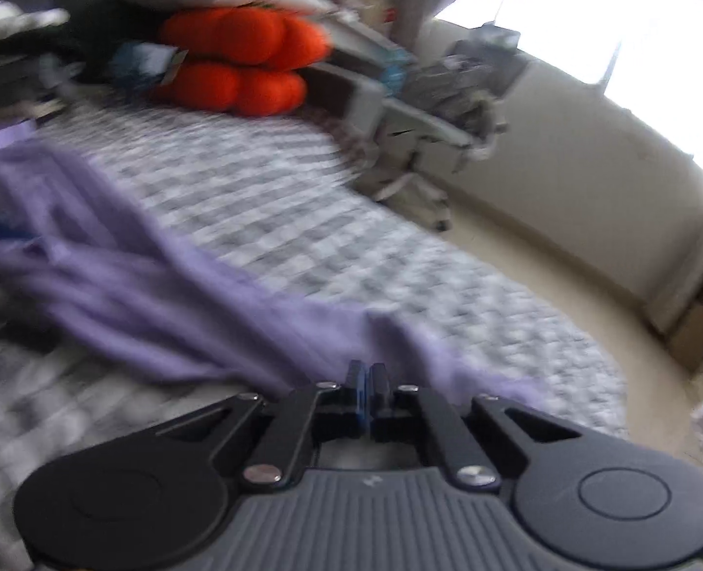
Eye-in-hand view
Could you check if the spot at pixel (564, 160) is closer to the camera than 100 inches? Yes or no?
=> yes
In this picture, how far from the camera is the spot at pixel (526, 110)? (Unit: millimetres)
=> 1799
